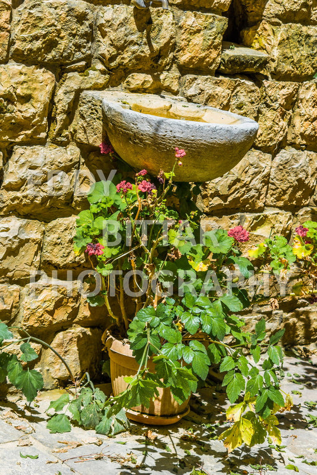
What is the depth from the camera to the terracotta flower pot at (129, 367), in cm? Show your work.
Edges: (101, 337), (188, 413)
Physical size parallel to the image plane ~ 38.6 cm
Size in the image = sqrt((188 - 101)**2 + (413 - 337)**2) = 116 px
Focal length ~ 1480 px
Depth = focal length * physical size / size in the image = 1480 * 38.6 / 116 = 492.5 cm
